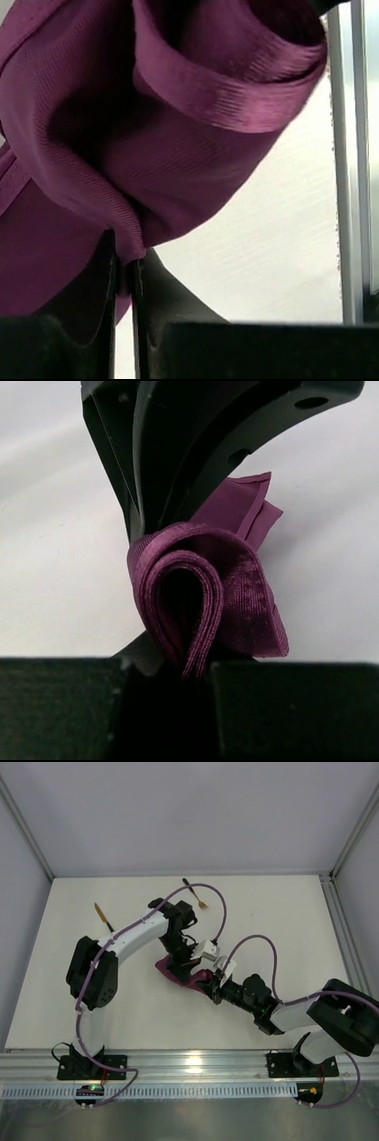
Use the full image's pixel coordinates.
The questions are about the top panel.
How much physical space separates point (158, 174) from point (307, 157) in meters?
0.225

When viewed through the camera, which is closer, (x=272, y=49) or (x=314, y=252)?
(x=272, y=49)

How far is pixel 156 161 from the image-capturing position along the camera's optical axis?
8.4cm

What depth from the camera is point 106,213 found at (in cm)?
10.1

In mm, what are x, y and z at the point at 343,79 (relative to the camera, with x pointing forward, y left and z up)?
(292, -96, 69)

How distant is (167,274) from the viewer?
108 millimetres

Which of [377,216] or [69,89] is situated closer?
[69,89]

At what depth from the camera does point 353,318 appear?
36.6 centimetres

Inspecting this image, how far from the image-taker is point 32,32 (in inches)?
3.26

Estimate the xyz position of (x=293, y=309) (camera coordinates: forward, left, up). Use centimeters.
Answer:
(33.0, -7.4, -8.6)

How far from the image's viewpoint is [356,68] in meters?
0.295

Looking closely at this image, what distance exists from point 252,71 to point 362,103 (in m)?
0.268

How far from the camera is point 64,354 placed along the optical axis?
4.0 cm

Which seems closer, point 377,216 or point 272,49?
point 272,49

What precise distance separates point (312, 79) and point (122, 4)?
0.036m

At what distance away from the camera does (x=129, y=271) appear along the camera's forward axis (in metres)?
0.120
